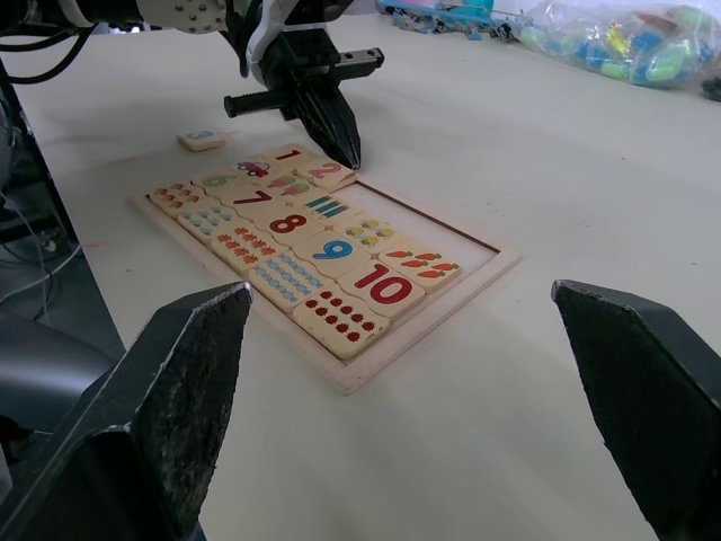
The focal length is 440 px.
### Which would the camera see as farther away: the spot at pixel column 429, row 251 or the spot at pixel column 178, row 198?
spot at pixel column 178, row 198

### How far are the spot at pixel column 394, row 495 and the spot at pixel column 429, row 251 from each other? Use m. Number only.
0.130

### How far from the camera would you say the spot at pixel column 394, row 495 is? Use m. Number only.
0.140

### I want to know how far the spot at pixel column 585, row 81 is from the camera. Use m. Number only.
0.549

### Which one is deeper in the image, the spot at pixel column 334, row 105 or the spot at pixel column 314, row 262?
spot at pixel column 334, row 105

### Please give distance of the spot at pixel column 334, row 105 from the spot at pixel column 314, row 262. Use m. Number only.
0.147

